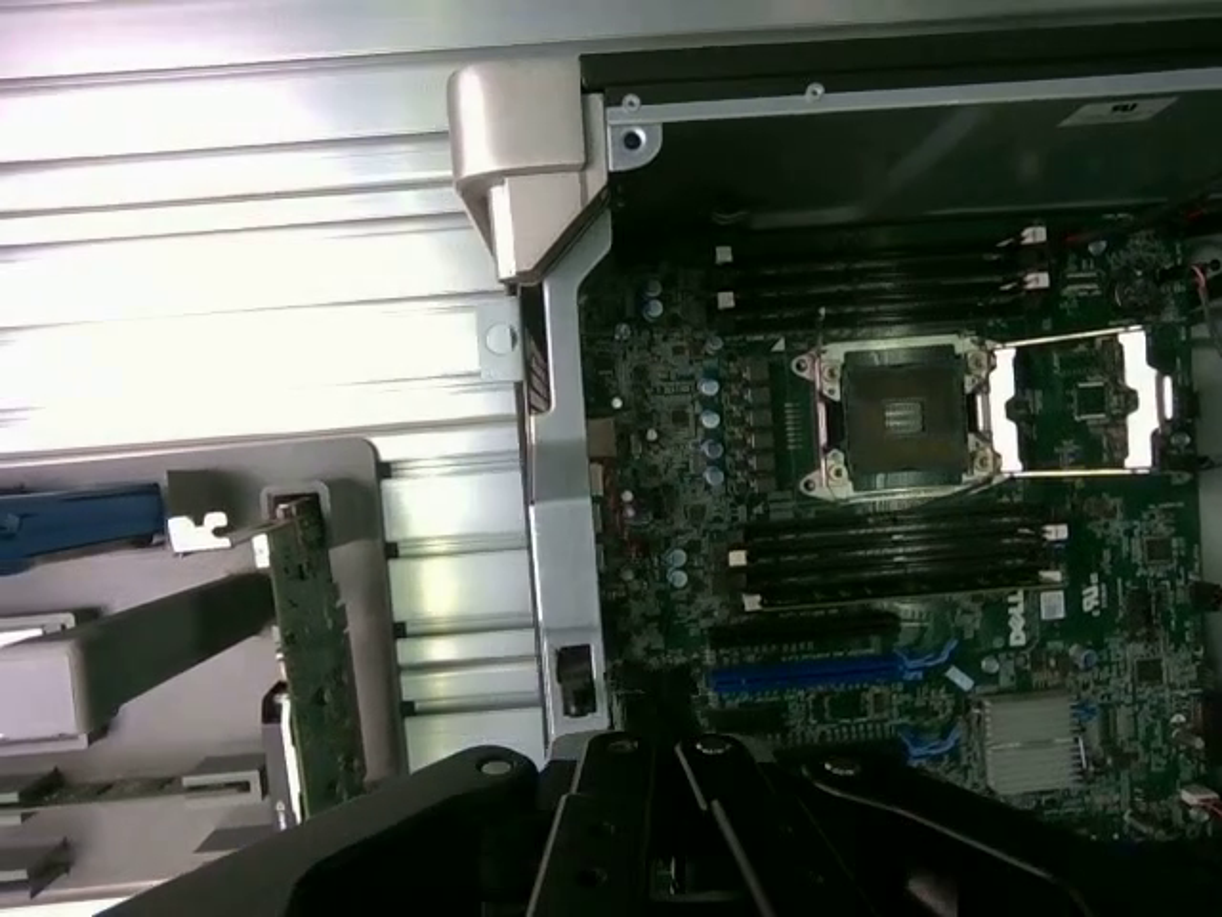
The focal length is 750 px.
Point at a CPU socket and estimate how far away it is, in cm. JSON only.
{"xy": [902, 402], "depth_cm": 35.2}
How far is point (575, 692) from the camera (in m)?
0.204
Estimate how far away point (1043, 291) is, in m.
0.342
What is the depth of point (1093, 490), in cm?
35.7
